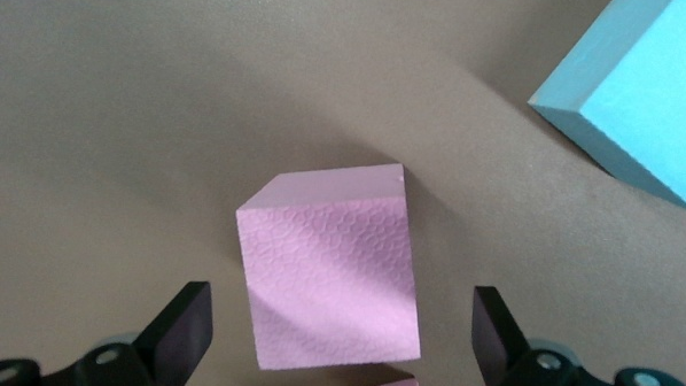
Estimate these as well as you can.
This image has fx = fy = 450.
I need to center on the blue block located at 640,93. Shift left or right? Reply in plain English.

Hmm, right.

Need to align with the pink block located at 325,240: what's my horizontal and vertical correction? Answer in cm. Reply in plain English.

You'd go 0.5 centimeters to the left and 2.8 centimeters up.

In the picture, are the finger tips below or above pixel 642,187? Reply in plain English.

The finger tips appear below pixel 642,187 in the picture.

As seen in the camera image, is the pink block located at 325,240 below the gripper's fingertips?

No.

